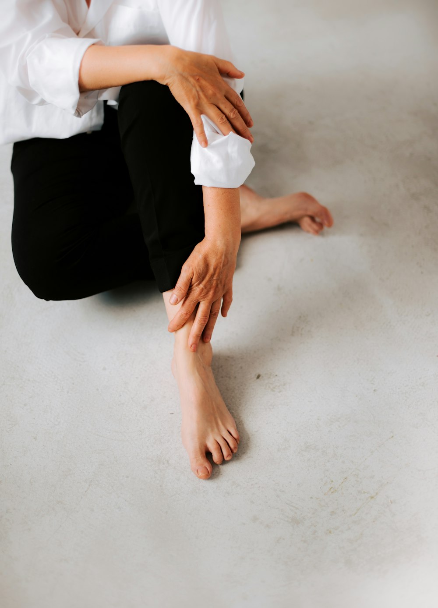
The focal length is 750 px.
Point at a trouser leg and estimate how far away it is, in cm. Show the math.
Pixel: (161, 175)
Endpoints: (146, 81), (174, 285)
Apparent size = √((174 − 146)² + (285 − 81)²) = 206 px
True size ≈ 37.3 cm
Depth = focal length × true size / apparent size = 750 × 37.3 / 206 = 135.8 cm
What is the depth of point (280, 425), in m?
1.438
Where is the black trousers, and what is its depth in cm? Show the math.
Pixel: (100, 199)
Endpoints: (29, 287), (186, 114)
Apparent size = √((186 − 29)² + (287 − 114)²) = 234 px
True size ≈ 46.0 cm
Depth = focal length × true size / apparent size = 750 × 46.0 / 234 = 147.4 cm
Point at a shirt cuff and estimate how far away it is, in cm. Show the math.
Pixel: (61, 72)
Endpoints: (48, 34), (75, 115)
Apparent size = √((75 − 48)² + (115 − 34)²) = 85 px
True size ≈ 15.0 cm
Depth = focal length × true size / apparent size = 750 × 15.0 / 85 = 132.4 cm
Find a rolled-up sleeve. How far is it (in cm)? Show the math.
Pixel: (220, 158)
Endpoints: (192, 139), (246, 177)
Apparent size = √((246 − 192)² + (177 − 139)²) = 66 px
True size ≈ 11.6 cm
Depth = focal length × true size / apparent size = 750 × 11.6 / 66 = 131.8 cm
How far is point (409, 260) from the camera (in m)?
1.694
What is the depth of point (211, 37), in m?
1.353
